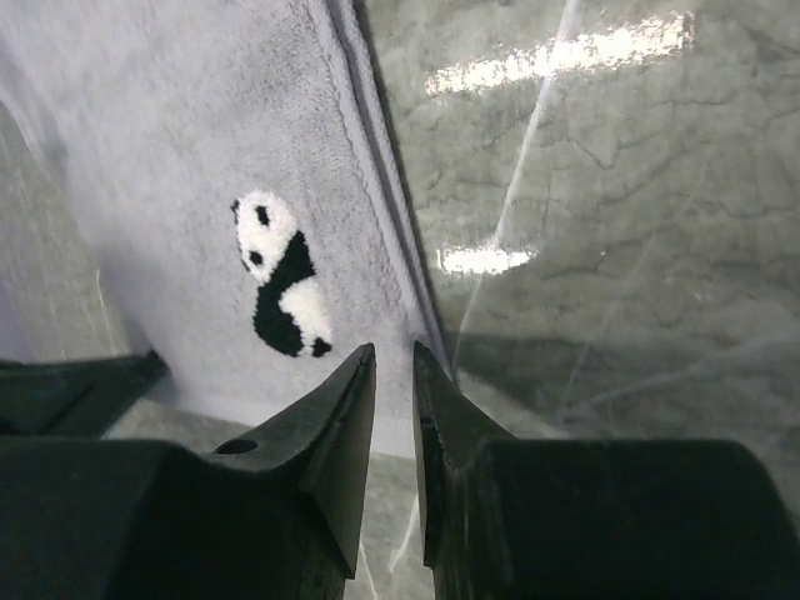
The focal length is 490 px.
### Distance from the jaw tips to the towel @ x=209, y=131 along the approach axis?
8.8 cm

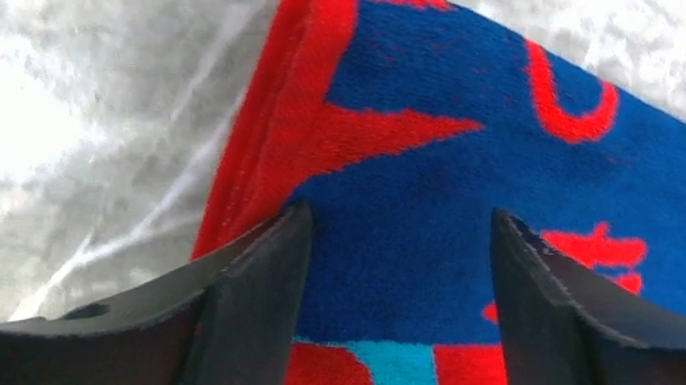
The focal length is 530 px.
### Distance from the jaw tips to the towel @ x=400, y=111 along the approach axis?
2.0 cm

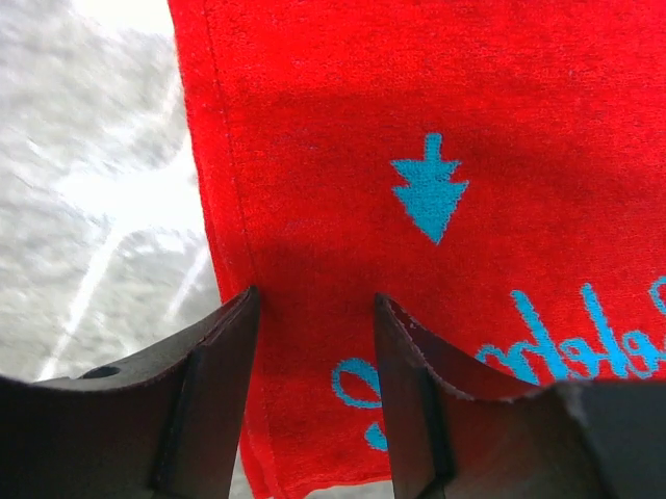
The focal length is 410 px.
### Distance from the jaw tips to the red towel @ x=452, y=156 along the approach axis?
3.2 cm

